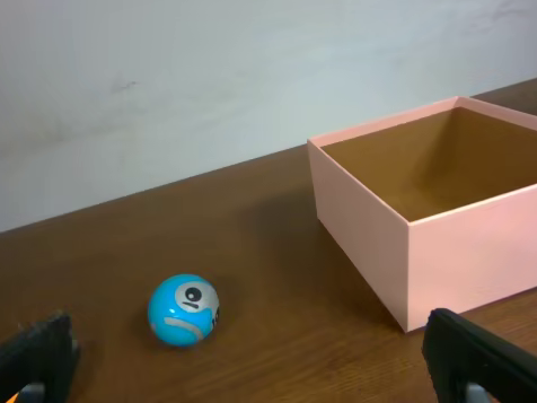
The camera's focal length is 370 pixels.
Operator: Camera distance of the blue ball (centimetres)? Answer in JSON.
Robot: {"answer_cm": 28.5}
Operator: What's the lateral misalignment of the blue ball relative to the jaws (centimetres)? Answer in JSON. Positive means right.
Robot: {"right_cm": -5.4}
